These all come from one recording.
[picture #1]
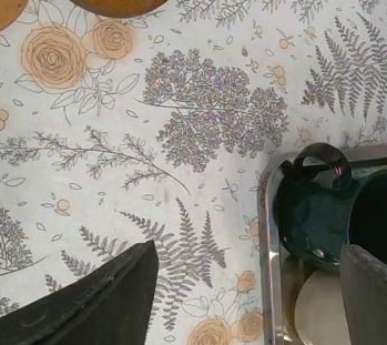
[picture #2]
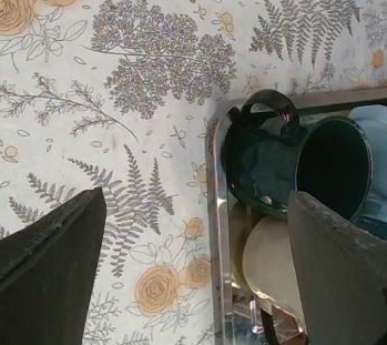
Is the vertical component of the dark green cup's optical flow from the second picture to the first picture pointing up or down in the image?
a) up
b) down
b
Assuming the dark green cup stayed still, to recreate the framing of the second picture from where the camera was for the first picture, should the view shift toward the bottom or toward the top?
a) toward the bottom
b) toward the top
a
